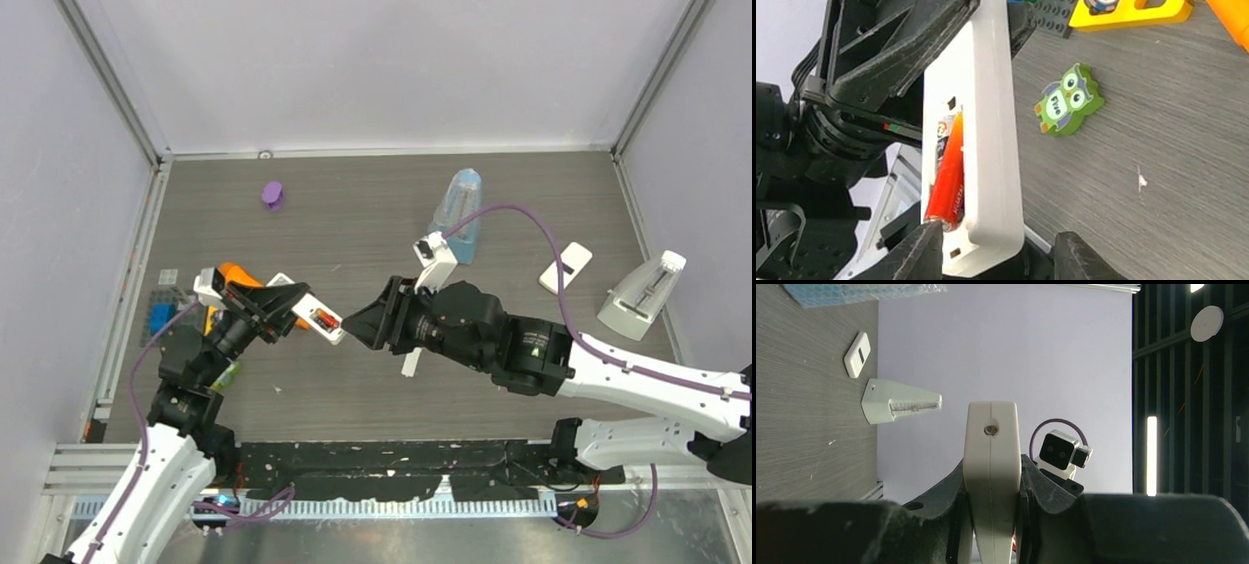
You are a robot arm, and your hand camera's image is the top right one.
Which is closer to the camera if you compare the red battery at column 946, row 178 and the spot at pixel column 1159, row 165?

The red battery at column 946, row 178.

Estimate depth: the remote at column 984, row 99. Measure in cm. No need to be exact. Don't use digits.

Seventeen centimetres.

From where this photo was taken, how far away is the spot at pixel column 1134, row 268? Measure in cm. No need to be exact. Don't use digits.

Forty-three centimetres.

which is deeper the spot at pixel column 980, row 4 or the spot at pixel column 1208, row 134

The spot at pixel column 1208, row 134.

